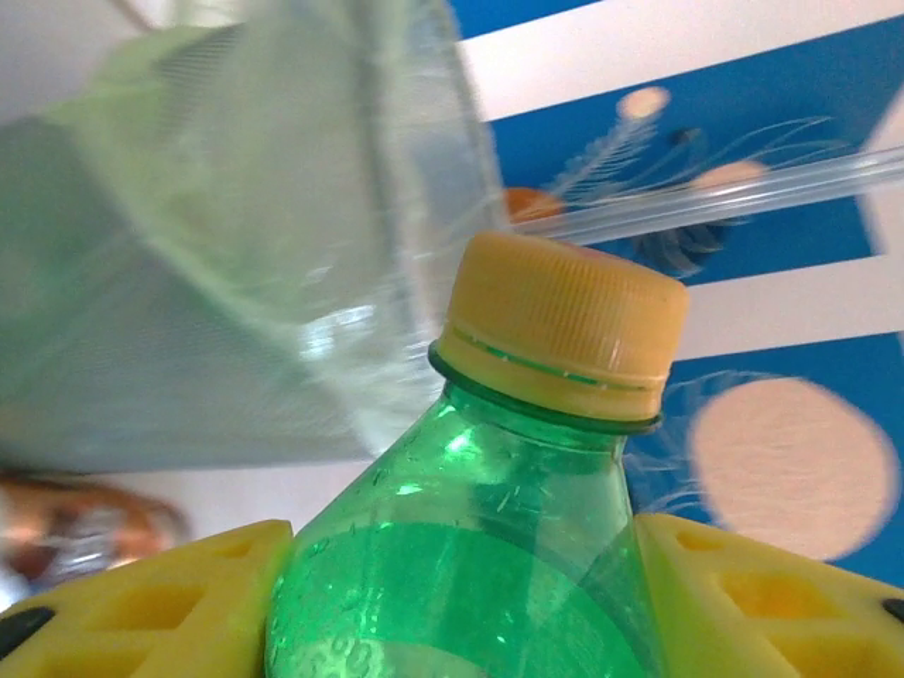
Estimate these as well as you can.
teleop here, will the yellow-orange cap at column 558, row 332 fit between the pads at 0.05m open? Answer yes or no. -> Yes.
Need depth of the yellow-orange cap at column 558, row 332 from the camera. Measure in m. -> About 0.073m.
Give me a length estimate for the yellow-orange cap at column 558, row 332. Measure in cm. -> I'd say 3.3cm.
